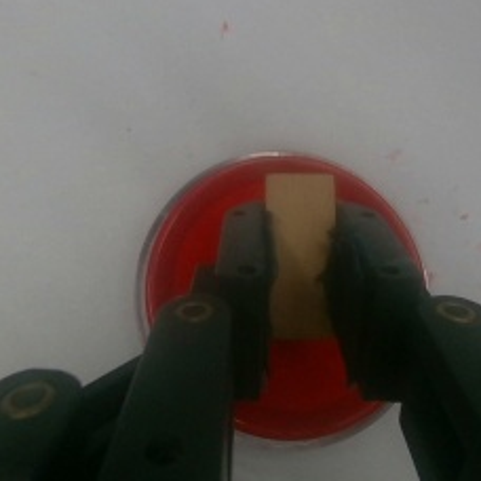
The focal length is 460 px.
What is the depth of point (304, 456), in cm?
12.5
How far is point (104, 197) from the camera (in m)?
0.138
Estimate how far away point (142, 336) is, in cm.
12.6
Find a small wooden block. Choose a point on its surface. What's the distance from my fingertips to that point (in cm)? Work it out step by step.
Where the fingertips would meet: at (297, 254), depth: about 11.2 cm
Small wooden block: at (300, 193), depth: about 10.0 cm
Ahead = object depth - fingertip depth = 10.0 - 11.2 = -1.2 cm
Right of the fingertips: about 0.0 cm
Down from the fingertips: about -1.4 cm
Distance = sqrt(ahead^2 + right^2 + down^2) = sqrt((-1.2)^2 + 0.0^2 + (-1.4)^2) = 1.8 cm
